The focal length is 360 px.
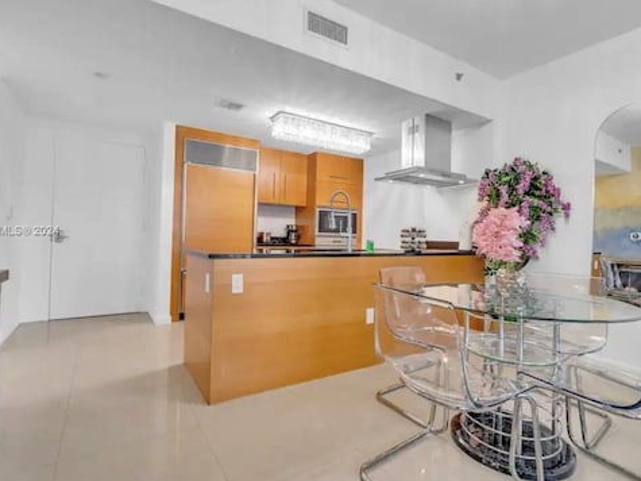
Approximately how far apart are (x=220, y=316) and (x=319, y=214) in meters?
3.03

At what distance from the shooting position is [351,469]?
167 centimetres

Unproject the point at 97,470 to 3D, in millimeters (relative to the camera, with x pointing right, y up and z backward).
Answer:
(-987, -1016, -1636)

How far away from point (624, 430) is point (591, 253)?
4.94 feet

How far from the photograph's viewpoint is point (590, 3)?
247 cm

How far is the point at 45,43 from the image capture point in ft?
7.84

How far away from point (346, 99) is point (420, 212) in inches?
80.4

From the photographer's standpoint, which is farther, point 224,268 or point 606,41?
point 606,41

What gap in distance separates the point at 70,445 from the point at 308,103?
2.94 meters

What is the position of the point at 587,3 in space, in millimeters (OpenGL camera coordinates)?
(1832, 1628, -2470)

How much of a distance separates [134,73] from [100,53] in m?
0.32

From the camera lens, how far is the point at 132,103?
3.44 meters

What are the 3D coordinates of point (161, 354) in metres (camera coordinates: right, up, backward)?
(-1.34, -0.95, -3.08)

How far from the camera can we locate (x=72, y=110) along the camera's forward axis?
3.67 metres

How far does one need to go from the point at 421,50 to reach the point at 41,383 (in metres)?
3.77

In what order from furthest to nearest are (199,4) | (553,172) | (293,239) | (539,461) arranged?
1. (293,239)
2. (553,172)
3. (199,4)
4. (539,461)

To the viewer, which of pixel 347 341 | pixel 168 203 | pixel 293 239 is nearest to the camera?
pixel 347 341

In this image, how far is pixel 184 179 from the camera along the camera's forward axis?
13.3ft

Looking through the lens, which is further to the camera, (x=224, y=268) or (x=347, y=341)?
(x=347, y=341)

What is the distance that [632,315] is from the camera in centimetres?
171

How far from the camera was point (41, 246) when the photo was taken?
13.2 feet

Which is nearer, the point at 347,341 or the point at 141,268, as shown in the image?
the point at 347,341

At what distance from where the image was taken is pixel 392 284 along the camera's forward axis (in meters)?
2.27
